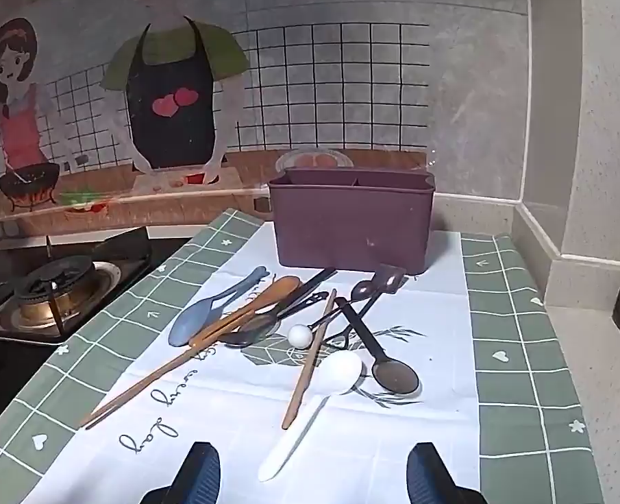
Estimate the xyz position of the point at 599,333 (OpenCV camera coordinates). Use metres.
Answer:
(0.303, 0.069, 0.361)

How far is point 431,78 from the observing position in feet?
1.79

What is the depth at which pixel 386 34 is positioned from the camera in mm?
535

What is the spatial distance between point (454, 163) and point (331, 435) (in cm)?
45.6

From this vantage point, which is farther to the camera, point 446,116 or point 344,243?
point 446,116

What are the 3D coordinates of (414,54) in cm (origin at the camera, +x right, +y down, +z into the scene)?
(14.3, -28.5, 53.8)

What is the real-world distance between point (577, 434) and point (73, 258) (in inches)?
23.90

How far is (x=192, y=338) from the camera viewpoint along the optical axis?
1.255 ft

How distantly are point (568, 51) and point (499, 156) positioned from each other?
0.22 metres

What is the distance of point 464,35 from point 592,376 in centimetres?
46.3

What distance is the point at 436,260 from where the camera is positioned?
0.52 meters

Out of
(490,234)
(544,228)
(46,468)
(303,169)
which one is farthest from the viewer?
(490,234)

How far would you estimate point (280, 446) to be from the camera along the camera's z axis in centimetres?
26.1

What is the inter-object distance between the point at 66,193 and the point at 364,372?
714 mm

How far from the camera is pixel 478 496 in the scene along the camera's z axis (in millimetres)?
77

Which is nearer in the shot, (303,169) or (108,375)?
(108,375)

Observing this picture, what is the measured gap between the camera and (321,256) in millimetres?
504

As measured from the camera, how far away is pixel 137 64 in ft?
2.03

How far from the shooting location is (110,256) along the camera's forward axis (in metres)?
0.57

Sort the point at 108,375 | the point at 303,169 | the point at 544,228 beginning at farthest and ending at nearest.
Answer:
1. the point at 303,169
2. the point at 544,228
3. the point at 108,375

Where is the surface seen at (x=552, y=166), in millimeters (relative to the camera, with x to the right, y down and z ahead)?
(285, -115, 440)

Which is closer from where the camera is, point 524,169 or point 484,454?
point 484,454

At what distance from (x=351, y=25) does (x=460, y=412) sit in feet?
1.69
